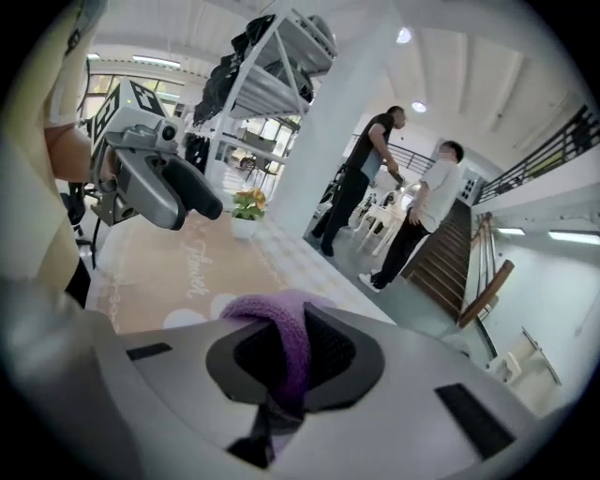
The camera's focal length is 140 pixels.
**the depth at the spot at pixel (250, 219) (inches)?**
14.8 inches

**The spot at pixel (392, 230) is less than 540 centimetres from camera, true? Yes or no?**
Yes

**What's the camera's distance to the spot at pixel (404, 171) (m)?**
4.722 metres

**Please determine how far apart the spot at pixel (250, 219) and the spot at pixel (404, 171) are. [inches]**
262.4 inches

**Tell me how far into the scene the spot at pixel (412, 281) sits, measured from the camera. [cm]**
193.9 centimetres

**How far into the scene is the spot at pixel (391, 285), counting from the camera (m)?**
1.581 metres

